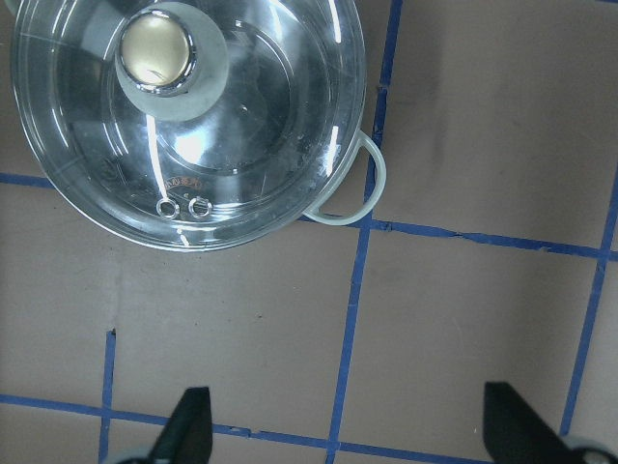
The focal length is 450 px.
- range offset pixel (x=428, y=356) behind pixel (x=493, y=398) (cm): 32.6
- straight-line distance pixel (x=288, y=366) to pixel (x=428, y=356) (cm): 14.5
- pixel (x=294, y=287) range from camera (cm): 46.0
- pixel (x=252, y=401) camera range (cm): 47.7
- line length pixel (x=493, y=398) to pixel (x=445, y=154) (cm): 33.5
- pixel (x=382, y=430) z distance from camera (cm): 47.5
